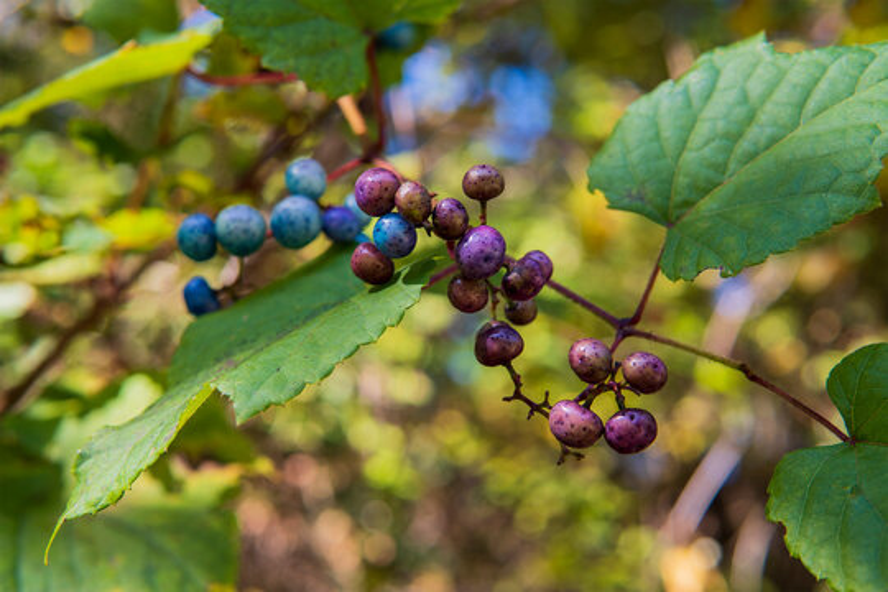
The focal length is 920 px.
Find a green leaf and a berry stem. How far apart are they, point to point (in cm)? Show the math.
Green leaf: at (250, 364), depth ≈ 12.4 cm
Berry stem: at (745, 374), depth ≈ 13.4 cm
Offset across the image ≈ 7.0 cm
Depth offset = 13.4 − 12.4 = 1.0 cm
Total distance = √(offset across the image² + depth offset²) = √(7.0² + 1.0²) = 7.1 cm
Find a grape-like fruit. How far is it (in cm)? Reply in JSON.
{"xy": [574, 425], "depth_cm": 12.2}
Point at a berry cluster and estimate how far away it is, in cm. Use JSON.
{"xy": [255, 229], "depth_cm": 16.1}
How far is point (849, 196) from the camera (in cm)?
13.1
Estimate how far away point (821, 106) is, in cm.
14.0
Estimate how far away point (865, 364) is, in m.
0.133
